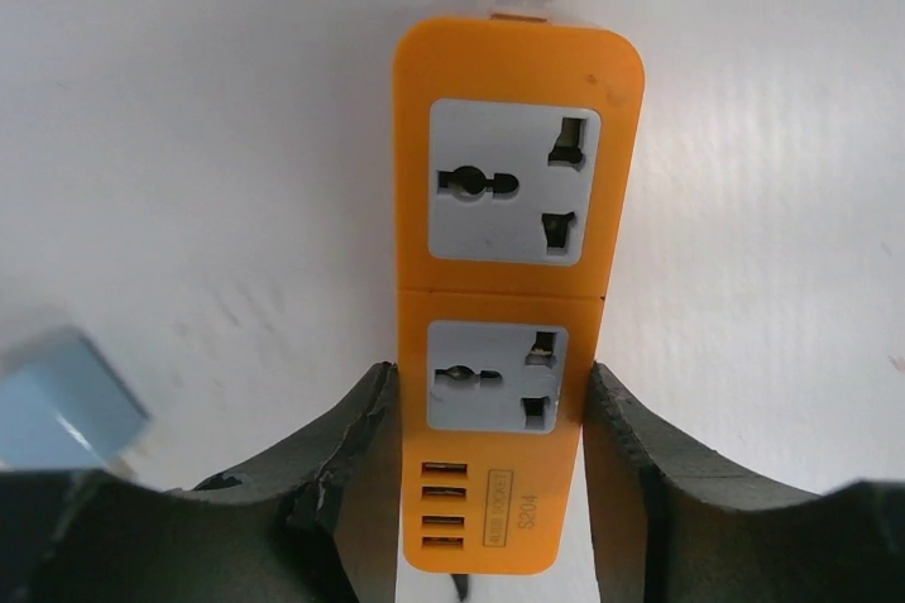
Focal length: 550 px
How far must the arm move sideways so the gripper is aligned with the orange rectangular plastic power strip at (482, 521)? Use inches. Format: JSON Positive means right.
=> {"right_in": -0.2}
